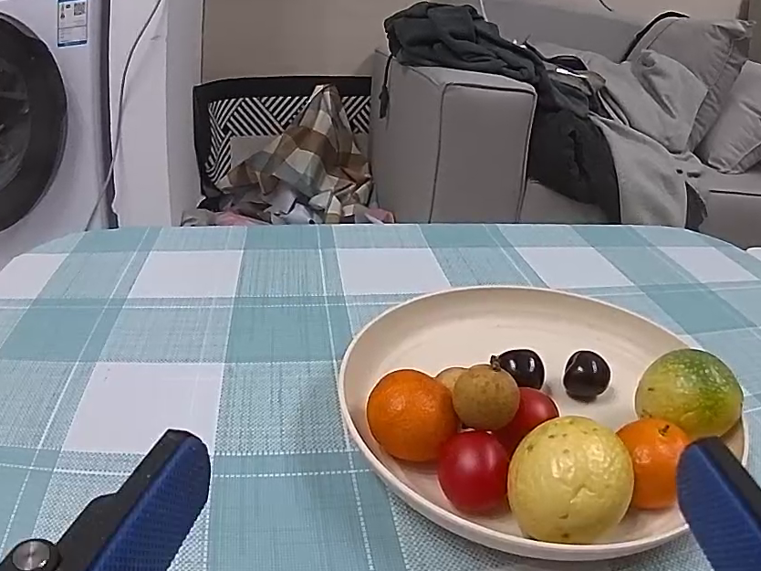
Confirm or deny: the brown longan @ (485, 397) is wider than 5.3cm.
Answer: No.
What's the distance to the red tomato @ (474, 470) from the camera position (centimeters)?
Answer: 20cm or so.
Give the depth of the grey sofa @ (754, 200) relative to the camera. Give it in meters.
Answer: Maybe 1.22m.
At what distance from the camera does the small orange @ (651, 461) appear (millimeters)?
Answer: Somewhere near 203mm.
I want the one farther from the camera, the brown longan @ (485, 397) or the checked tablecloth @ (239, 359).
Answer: the checked tablecloth
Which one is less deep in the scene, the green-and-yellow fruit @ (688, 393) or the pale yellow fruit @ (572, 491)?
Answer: That would be the pale yellow fruit.
